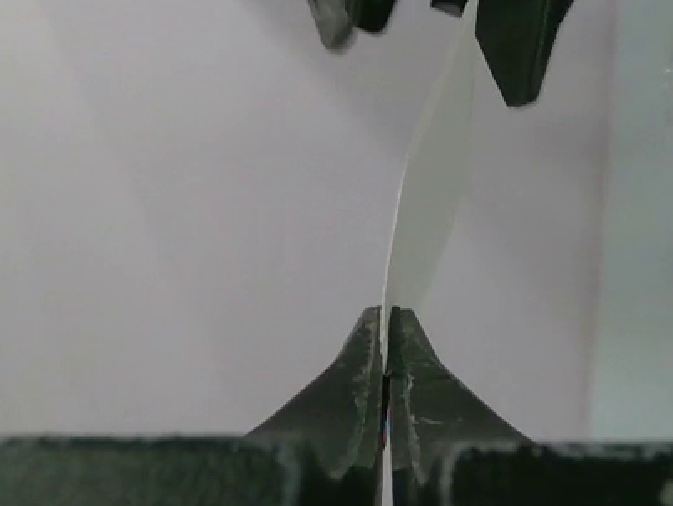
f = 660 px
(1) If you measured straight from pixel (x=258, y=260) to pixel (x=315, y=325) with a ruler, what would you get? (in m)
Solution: 0.098 m
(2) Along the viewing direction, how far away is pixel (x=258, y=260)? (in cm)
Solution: 74.9 cm
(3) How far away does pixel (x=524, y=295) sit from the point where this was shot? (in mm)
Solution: 761 mm
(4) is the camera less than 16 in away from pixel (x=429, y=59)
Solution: no
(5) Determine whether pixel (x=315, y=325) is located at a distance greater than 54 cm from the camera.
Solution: yes
